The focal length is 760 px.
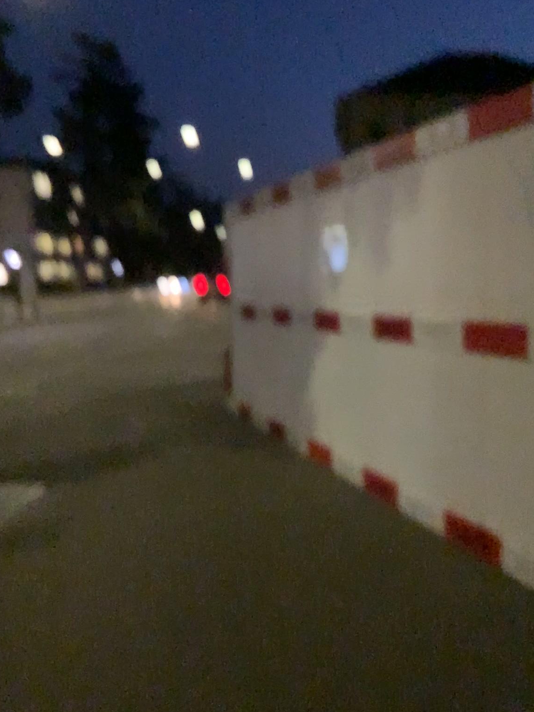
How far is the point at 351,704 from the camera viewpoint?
7.88 feet

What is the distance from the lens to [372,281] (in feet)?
15.3

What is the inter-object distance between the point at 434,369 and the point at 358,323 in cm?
98

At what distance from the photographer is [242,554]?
3.79m

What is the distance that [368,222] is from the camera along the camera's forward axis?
15.4 feet

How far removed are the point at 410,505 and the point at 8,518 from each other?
2.34 m

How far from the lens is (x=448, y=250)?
380 cm

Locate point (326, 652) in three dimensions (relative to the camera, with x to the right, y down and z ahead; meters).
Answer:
(0.22, 1.07, 2.74)

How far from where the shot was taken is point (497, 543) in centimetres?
346

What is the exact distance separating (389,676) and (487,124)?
93.3 inches

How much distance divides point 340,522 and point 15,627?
1.90m

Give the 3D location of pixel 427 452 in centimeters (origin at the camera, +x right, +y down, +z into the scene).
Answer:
(86, 52, 406)

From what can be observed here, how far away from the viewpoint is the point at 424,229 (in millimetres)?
4025

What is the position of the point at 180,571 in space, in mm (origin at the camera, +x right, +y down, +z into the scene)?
(-407, 1009, 3569)

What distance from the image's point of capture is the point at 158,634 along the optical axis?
292 cm

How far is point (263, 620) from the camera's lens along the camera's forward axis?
3.02 metres
